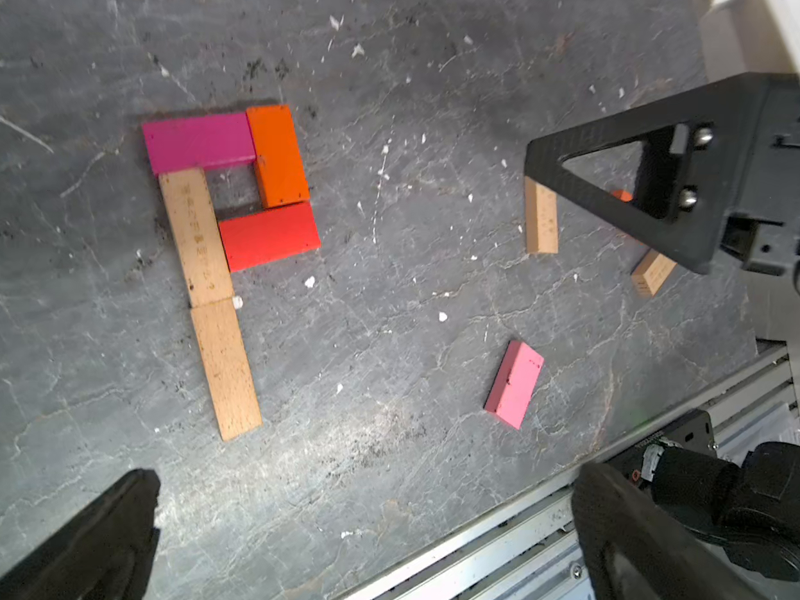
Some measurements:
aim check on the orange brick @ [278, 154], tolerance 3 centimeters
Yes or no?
no
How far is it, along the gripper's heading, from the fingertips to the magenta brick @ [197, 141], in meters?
0.196 meters
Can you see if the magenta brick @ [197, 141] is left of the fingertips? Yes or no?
yes
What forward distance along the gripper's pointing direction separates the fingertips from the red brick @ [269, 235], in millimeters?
186 millimeters
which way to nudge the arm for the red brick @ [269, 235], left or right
left
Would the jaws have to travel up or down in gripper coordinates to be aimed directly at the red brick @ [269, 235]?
down
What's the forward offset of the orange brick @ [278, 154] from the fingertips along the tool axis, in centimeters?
21.4 centimeters
